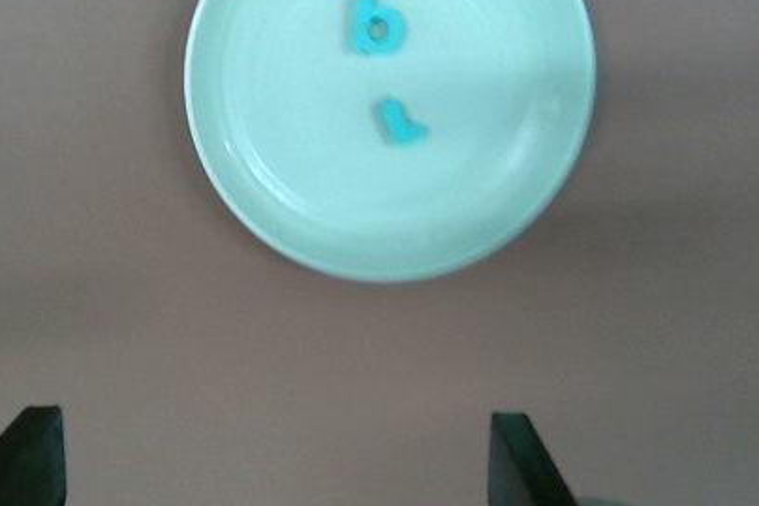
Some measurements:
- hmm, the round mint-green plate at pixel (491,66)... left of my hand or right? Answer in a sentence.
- To bring the tool in line with the round mint-green plate at pixel (491,66), nudge it right.
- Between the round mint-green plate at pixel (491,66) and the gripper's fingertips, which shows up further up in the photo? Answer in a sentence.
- In the photo, the round mint-green plate at pixel (491,66) appears further up.
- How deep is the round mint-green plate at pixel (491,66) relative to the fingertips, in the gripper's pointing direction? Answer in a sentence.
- The approach depth from the fingertips to the round mint-green plate at pixel (491,66) is about 21.7 cm.
